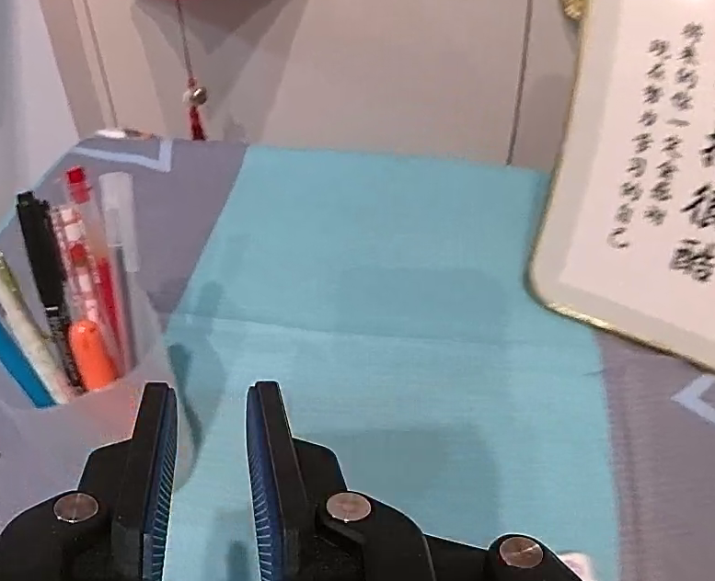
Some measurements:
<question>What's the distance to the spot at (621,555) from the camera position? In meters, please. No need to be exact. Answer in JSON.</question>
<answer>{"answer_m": 0.23}</answer>
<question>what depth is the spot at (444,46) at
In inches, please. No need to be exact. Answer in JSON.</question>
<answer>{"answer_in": 22}</answer>
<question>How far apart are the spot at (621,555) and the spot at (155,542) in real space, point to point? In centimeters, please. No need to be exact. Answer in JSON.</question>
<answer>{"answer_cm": 24}</answer>
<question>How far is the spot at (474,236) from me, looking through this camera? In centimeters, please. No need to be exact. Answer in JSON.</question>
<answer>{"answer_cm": 38}</answer>
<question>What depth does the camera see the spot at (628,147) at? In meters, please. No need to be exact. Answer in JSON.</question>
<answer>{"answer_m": 0.29}</answer>
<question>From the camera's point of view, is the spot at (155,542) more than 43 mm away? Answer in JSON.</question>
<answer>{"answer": true}</answer>
